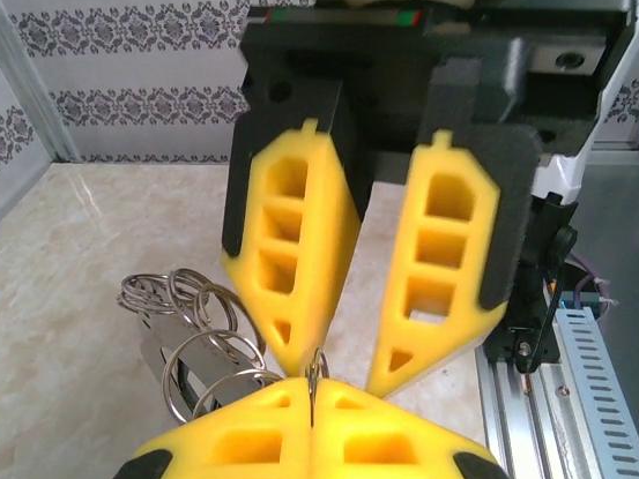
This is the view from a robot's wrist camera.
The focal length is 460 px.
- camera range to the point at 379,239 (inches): 24
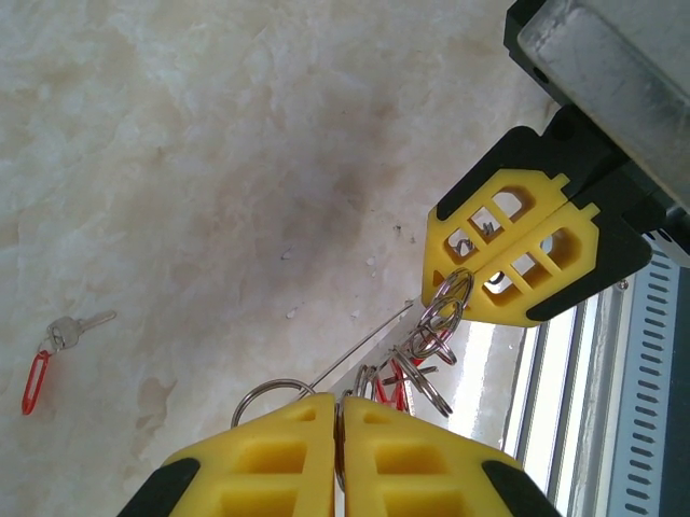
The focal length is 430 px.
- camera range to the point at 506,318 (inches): 6
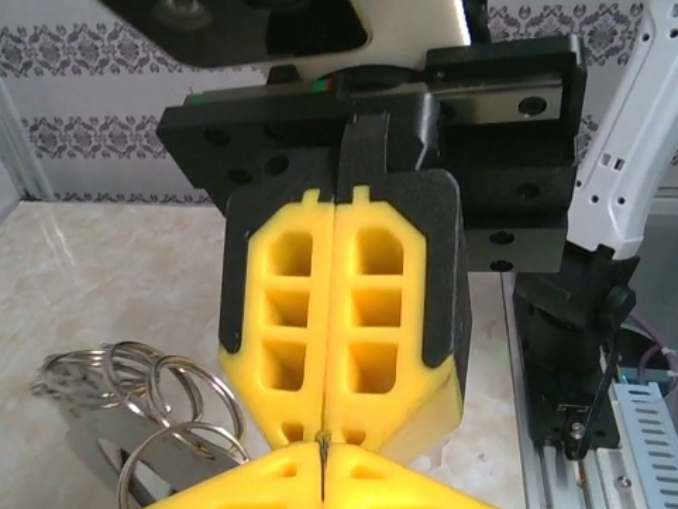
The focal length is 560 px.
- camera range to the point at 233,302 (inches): 5
